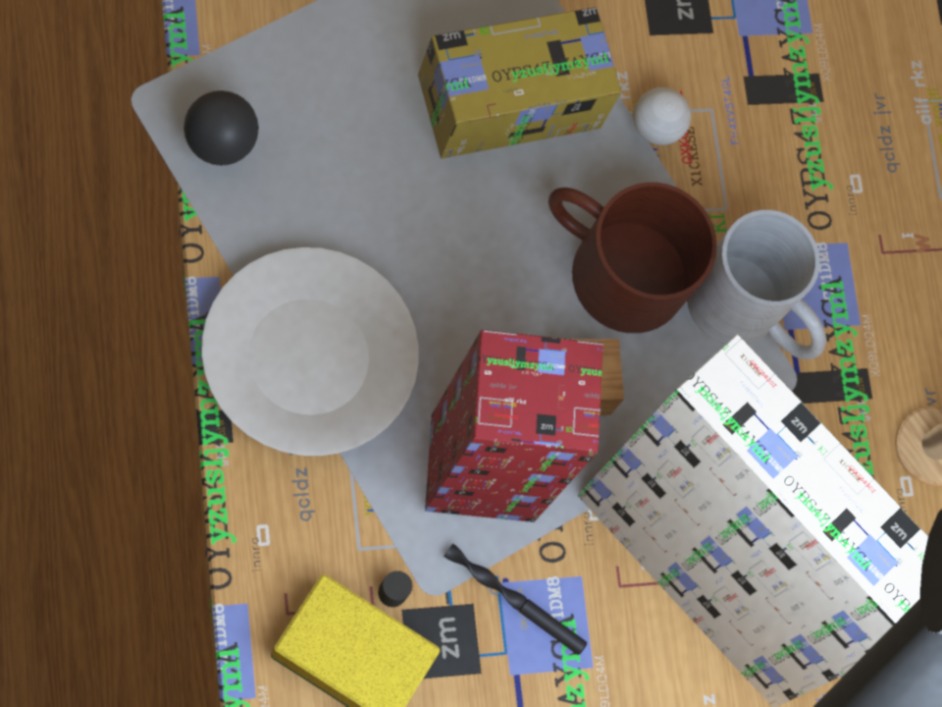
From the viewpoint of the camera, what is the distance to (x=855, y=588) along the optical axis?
1.33 metres

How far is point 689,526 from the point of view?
57.87 inches

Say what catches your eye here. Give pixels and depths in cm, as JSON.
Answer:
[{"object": "box", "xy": [518, 81], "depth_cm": 160.3}, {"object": "plate", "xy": [310, 352], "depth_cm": 159.0}]

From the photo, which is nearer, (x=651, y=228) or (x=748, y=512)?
(x=748, y=512)

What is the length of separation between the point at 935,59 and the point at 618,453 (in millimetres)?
466

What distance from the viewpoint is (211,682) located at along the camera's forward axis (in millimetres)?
2325

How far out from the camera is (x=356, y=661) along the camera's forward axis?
4.938 feet

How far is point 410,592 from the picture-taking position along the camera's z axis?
153.1 cm

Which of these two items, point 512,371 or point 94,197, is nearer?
point 512,371

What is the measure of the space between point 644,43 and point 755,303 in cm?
25.1

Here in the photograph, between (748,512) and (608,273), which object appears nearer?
(748,512)

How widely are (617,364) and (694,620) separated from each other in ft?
0.60

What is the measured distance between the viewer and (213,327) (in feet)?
5.15

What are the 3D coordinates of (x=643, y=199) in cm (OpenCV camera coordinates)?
(12.0, -10.7, 161.2)

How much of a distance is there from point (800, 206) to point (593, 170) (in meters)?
0.16

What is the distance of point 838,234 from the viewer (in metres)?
1.69

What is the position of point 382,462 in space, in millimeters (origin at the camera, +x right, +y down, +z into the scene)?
(-61, 74, 1581)

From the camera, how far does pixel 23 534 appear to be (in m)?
2.33
